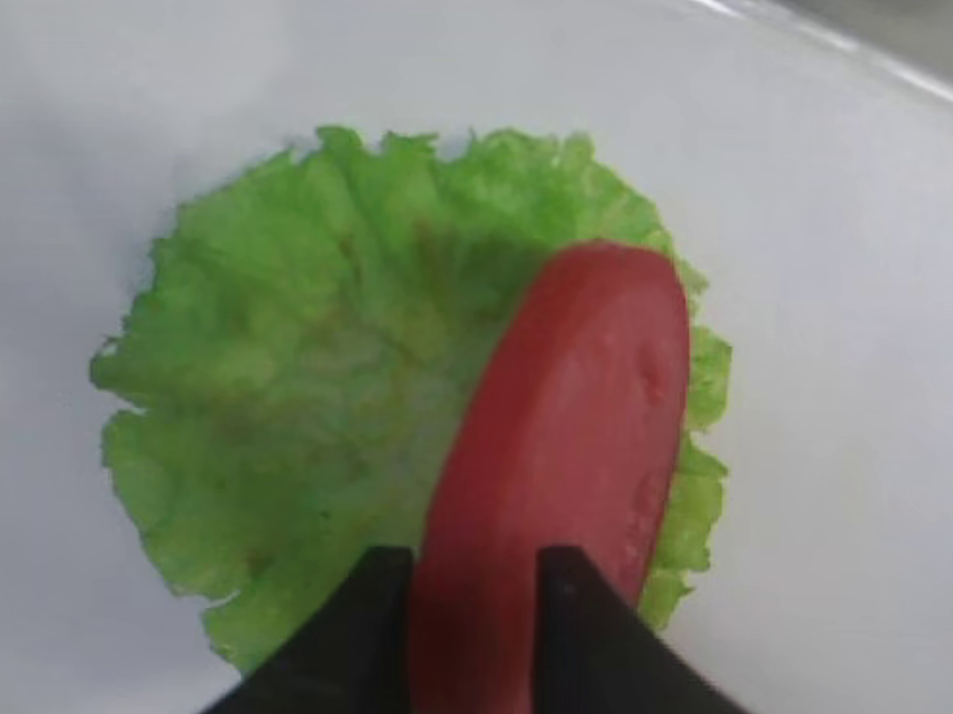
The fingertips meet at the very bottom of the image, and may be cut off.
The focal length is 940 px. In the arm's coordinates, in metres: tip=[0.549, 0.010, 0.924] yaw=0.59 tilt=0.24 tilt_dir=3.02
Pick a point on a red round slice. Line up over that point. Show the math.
Red round slice: at (566, 476)
Spot straight below the gripper: (475, 685)
Gap right in the image ~ 0.010 m
Gap up in the image ~ 0.024 m
Image right, in the arm's axes = (cos(yaw), sin(yaw)) = (cos(0.59), sin(0.59)) = (0.831, 0.556)
Image up, in the arm's axes = (-sin(yaw), cos(yaw)) = (-0.556, 0.831)
Move = gap right * image right + gap up * image up = 0.010 * (0.831, 0.556) + 0.024 * (-0.556, 0.831) = (-0.005, 0.026) m
Goal = tip + move = (0.549, 0.010) + (-0.005, 0.026) = (0.544, 0.036) m
Length of the move = sqrt((-0.005)**2 + 0.026**2) = 0.026 m
Already lined up (within 0.02 m)? 0.026 >= 0.02, so no
